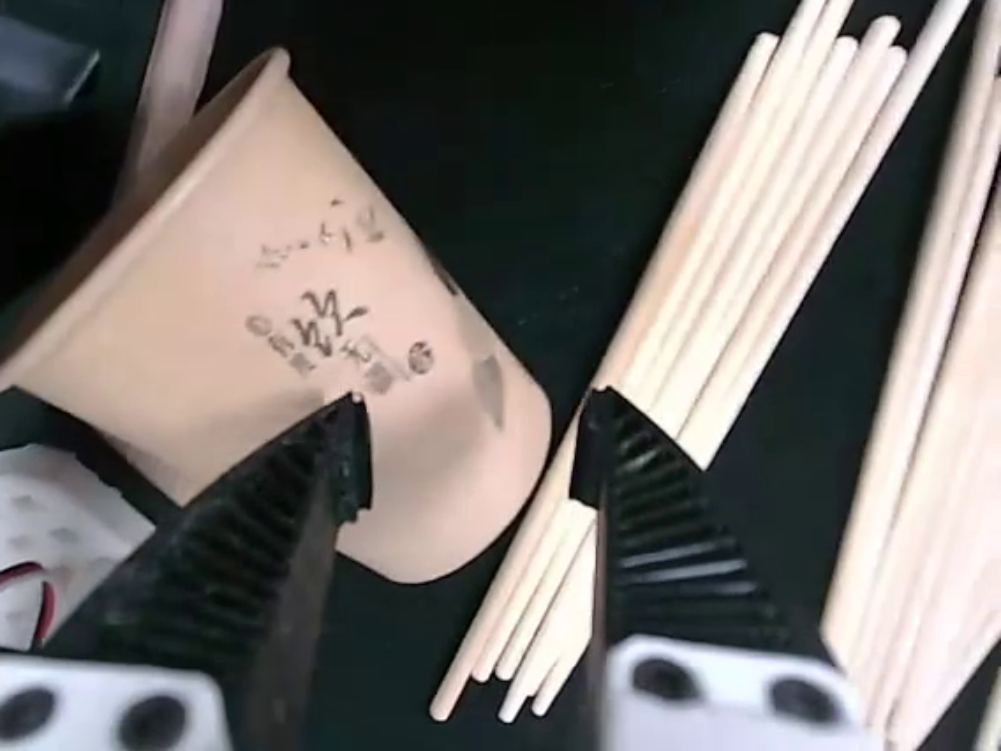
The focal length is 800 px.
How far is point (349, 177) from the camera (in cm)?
13.6
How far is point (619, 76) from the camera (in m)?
0.175
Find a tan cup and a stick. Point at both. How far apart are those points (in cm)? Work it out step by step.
Tan cup: pixel (254, 275), depth ≈ 12.3 cm
Stick: pixel (959, 203), depth ≈ 19.2 cm
Offset across the image ≈ 15.5 cm
Depth offset = 19.2 - 12.3 = 6.9 cm
Distance = sqrt(offset across the image^2 + depth offset^2) = sqrt(15.5^2 + 6.9^2) = 17.0 cm
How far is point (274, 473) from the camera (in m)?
0.113
